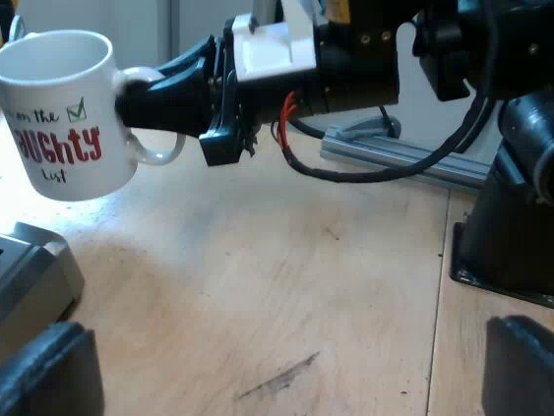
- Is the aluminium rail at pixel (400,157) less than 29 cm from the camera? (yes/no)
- No.
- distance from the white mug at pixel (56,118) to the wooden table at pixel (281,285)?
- Approximately 19.5 cm.
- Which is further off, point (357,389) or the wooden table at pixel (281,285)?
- The wooden table at pixel (281,285).
